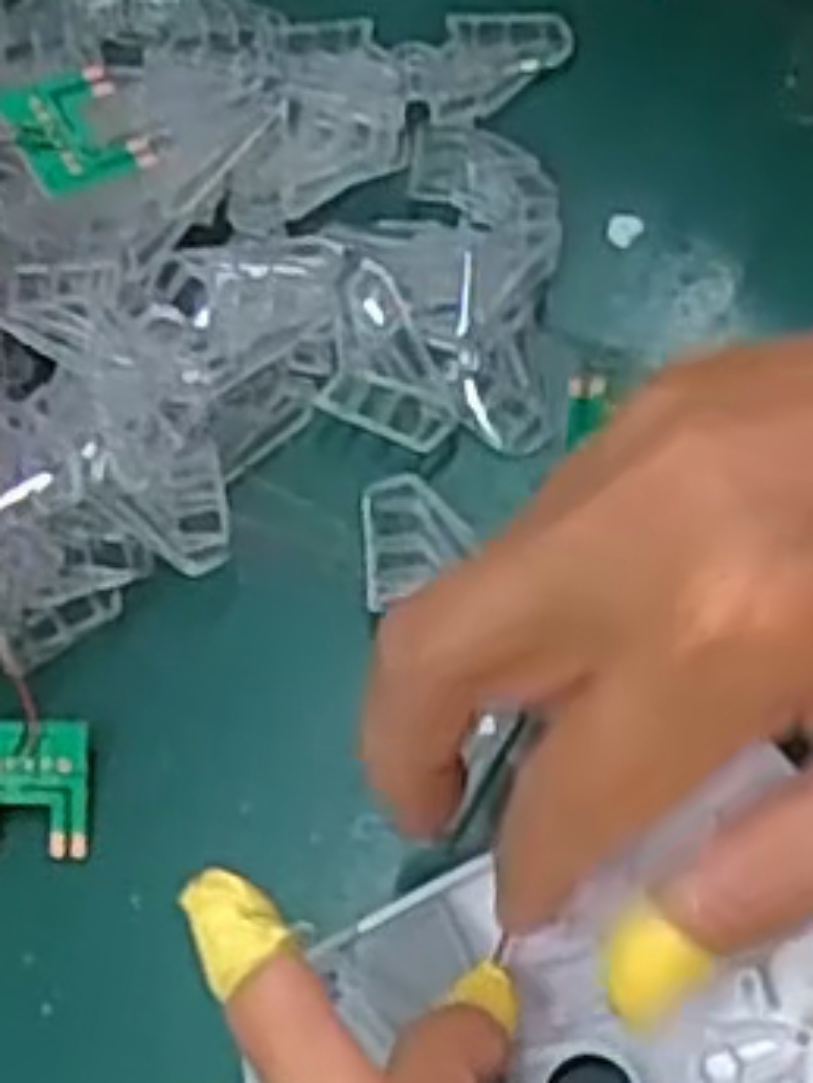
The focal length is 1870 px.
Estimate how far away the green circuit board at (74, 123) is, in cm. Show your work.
Endpoints: (1, 118), (137, 84)
Actual span ≈ 2.8 cm
Apparent span = sqrt((137 - 1)^2 + (118 - 84)^2) = 140 px
Distance from the camera = focal length * actual span / apparent span = 1870 * 2.8 / 140 = 37.4 cm
